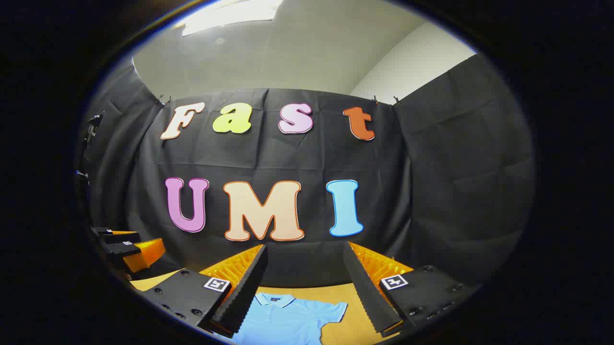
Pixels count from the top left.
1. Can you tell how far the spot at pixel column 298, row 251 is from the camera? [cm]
60.9 centimetres
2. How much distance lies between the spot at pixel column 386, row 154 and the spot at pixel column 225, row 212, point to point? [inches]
37.6 inches
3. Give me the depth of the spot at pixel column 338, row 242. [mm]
641 millimetres
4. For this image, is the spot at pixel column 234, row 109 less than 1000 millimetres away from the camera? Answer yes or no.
Yes
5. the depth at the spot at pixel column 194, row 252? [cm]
51.6 centimetres
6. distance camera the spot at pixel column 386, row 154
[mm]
848 millimetres
